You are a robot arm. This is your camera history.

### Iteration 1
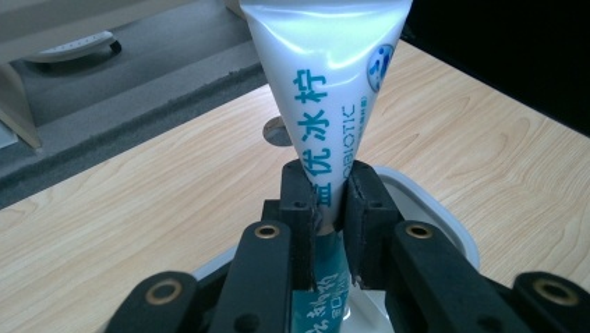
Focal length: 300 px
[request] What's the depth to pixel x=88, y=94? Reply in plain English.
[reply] It's 1366 mm away.
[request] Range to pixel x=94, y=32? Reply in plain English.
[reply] 1064 mm or so.
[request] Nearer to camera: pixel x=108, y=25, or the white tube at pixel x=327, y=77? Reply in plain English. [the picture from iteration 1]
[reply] That would be the white tube at pixel x=327, y=77.

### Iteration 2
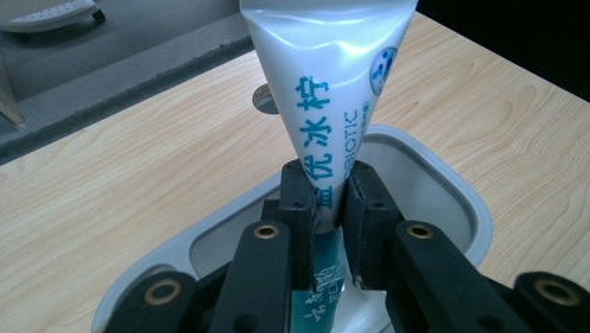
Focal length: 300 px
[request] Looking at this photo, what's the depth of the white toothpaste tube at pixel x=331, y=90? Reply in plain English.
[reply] 72 mm.
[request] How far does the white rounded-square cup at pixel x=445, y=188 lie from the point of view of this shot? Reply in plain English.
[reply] Close to 134 mm.
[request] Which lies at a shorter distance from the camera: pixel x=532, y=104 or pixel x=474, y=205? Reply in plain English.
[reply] Pixel x=474, y=205.
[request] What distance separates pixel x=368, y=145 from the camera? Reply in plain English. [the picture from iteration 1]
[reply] 328 mm, roughly.
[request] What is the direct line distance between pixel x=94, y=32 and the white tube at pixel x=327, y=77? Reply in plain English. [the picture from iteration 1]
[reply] Around 1309 mm, point to point.
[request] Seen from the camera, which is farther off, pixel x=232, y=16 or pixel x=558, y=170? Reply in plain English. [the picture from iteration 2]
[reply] It's pixel x=232, y=16.
